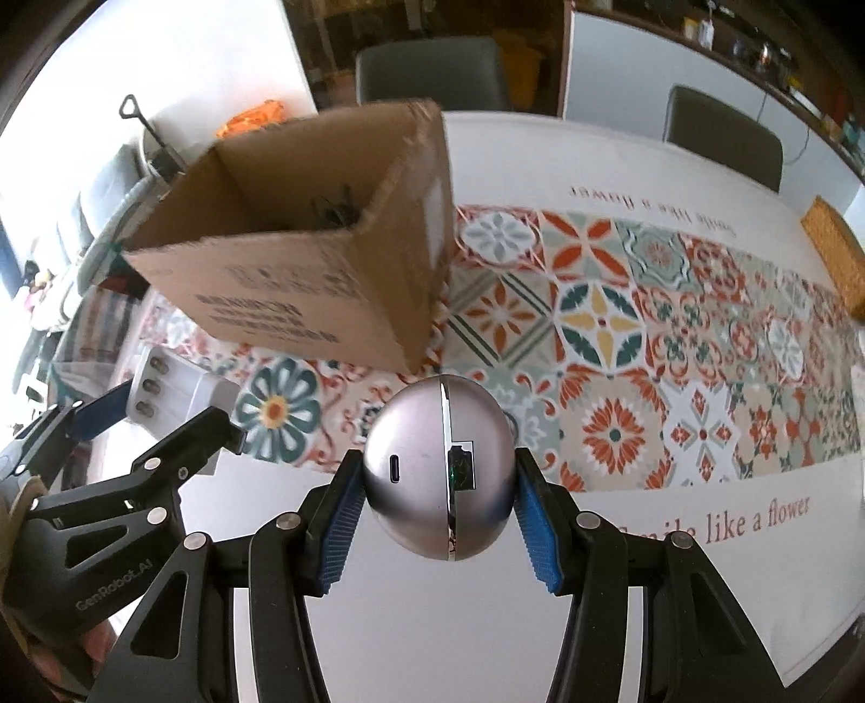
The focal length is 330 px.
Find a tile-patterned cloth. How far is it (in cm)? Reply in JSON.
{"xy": [641, 355], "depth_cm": 24.6}
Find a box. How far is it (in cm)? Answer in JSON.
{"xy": [235, 245], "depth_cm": 13.3}
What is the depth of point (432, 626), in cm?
18.0
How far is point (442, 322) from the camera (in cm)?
27.6
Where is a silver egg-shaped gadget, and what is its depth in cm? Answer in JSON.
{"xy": [439, 474], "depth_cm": 9.6}
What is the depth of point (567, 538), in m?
0.071
